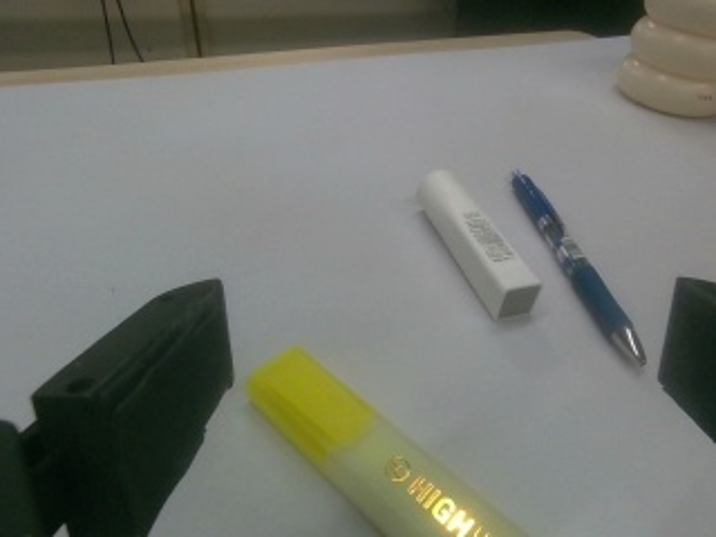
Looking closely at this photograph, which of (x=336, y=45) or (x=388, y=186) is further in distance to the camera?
(x=336, y=45)

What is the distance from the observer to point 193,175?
0.28 m

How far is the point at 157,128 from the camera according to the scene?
0.32m

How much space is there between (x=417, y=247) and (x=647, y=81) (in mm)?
307

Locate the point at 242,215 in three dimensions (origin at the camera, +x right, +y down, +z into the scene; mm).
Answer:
(-58, -27, 251)

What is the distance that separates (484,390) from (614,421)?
0.05 metres

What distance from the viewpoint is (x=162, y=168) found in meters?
0.28

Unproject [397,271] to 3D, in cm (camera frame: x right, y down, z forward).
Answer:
(1.8, 0.2, 22.4)

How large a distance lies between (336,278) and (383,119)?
0.582 feet

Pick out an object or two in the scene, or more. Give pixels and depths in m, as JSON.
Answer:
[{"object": "cup", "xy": [694, 54], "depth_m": 0.362}, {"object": "white tube", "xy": [482, 245], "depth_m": 0.210}, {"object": "blue pen", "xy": [576, 262], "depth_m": 0.221}, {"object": "highlighter", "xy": [372, 459], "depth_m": 0.139}]

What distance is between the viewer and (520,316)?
0.21 meters

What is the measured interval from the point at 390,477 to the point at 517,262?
0.355 ft

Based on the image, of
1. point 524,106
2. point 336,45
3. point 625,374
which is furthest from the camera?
point 336,45

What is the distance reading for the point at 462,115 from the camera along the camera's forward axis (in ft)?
1.21

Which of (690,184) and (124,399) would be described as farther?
(690,184)

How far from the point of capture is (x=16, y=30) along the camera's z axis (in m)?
1.23

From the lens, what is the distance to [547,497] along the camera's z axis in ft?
0.48

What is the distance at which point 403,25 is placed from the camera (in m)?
1.72
